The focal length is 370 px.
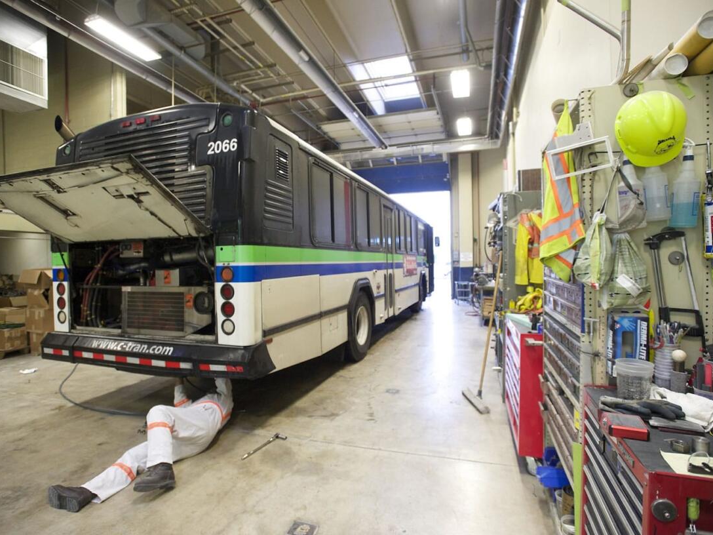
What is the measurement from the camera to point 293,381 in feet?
14.9

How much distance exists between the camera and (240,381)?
4.54m

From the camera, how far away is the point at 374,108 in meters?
9.70

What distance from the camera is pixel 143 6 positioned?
4887mm

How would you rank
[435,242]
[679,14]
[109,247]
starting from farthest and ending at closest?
[435,242] → [109,247] → [679,14]

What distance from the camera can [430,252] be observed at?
11008mm

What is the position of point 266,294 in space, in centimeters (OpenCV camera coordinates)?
(-74, 22, 302)

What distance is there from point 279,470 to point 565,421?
1.84m

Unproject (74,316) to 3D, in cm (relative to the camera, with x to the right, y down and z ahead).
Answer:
(-279, 48, 366)

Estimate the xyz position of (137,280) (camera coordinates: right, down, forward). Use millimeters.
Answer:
(-2214, 129, 3734)

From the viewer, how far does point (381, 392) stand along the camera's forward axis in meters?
4.05

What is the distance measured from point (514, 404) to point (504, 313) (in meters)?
1.31

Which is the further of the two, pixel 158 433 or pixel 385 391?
pixel 385 391

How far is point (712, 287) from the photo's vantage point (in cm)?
166

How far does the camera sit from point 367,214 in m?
5.60

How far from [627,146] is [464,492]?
6.94 feet

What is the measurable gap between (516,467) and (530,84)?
5.41m

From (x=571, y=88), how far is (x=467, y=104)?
7.38 meters

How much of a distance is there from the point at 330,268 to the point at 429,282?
288 inches

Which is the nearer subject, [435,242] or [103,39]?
[103,39]

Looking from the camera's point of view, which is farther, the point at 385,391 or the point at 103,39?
the point at 103,39

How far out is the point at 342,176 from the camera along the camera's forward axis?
471 centimetres

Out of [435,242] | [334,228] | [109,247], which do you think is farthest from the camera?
[435,242]
